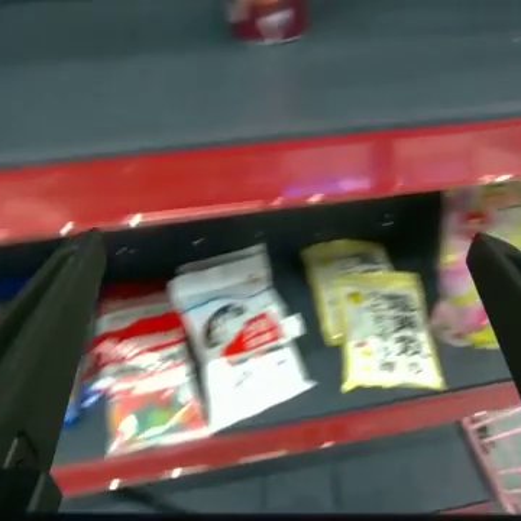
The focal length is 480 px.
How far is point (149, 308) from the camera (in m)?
0.67
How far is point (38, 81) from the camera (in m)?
0.35
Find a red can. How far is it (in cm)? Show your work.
Pixel: (281, 23)
Endpoints: (229, 21), (306, 21)
Apparent size = 306 - 229 = 77 px
Actual size ~ 6.4 cm
Distance from the camera = focal length * actual size / apparent size = 480 * 6.4 / 77 = 39.9 cm
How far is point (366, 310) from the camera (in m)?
0.68
